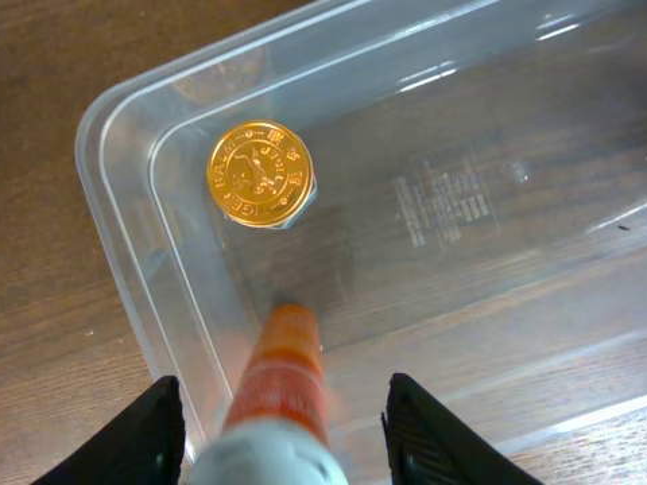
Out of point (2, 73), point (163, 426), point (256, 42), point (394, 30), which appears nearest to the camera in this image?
point (163, 426)

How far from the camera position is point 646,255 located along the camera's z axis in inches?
8.85

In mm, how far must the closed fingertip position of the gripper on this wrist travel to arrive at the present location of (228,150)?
97

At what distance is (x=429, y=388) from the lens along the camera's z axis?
0.736ft

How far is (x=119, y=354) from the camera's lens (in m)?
0.217

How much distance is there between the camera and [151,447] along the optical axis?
0.237 feet

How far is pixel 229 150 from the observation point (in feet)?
0.521

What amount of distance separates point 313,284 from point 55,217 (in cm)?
13.7

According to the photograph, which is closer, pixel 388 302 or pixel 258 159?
pixel 258 159

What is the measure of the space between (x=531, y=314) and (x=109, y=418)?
221 millimetres

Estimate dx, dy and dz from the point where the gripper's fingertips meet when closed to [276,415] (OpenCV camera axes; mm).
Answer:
(-1, 3, -3)

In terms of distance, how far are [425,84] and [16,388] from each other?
260mm

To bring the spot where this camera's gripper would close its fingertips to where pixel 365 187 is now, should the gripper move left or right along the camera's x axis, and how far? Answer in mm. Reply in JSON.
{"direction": "right", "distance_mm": 29}

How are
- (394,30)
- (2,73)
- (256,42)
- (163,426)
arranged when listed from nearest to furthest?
(163,426), (256,42), (394,30), (2,73)

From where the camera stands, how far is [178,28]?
212 mm

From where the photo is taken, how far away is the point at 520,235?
0.727 ft

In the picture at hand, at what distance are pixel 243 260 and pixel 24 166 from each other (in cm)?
12.3

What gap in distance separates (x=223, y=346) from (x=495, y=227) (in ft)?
0.485

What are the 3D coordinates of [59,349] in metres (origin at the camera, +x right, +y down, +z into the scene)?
(-0.137, 0.056, 0.216)

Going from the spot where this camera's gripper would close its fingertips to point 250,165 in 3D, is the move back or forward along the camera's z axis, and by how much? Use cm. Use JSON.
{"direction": "forward", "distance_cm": 6.5}

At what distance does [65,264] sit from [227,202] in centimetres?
11.4

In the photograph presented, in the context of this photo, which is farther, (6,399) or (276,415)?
(6,399)

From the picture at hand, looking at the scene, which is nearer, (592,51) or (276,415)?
(276,415)

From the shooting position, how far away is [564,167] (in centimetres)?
22.1

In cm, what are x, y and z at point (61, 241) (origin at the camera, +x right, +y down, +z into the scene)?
(-13.5, 0.0, 21.4)

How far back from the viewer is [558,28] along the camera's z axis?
0.218 meters

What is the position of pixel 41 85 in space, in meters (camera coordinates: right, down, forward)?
(-0.144, -0.080, 0.211)
